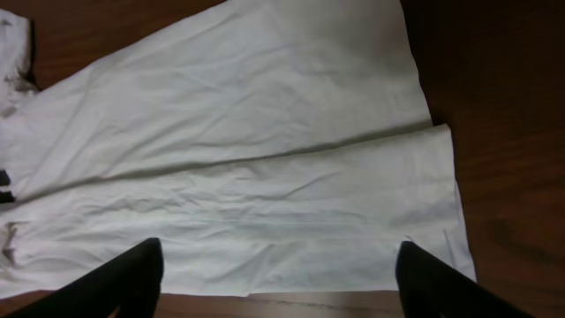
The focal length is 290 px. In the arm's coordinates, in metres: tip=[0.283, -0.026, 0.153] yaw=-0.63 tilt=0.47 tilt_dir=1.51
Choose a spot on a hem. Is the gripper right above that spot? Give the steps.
Hem: at (267, 162)
Where the gripper would land: (329, 190)
Offset right in the image ≈ -0.058 m
Offset up in the image ≈ 0.023 m
Image right, in the arm's axes = (cos(yaw), sin(yaw)) = (cos(-0.63), sin(-0.63)) = (0.808, -0.589)
Image up, in the arm's axes = (-sin(yaw), cos(yaw)) = (0.589, 0.808)
Move = offset right * image right + offset up * image up = -0.058 * (0.808, -0.589) + 0.023 * (0.589, 0.808) = (-0.033, 0.053) m
Goal = tip + move = (0.283, -0.026) + (-0.033, 0.053) = (0.250, 0.027) m
Length of the move = sqrt((-0.033)^2 + 0.053^2) = 0.062 m
Lined up (within 0.02 m)? 0.062 >= 0.02, so no
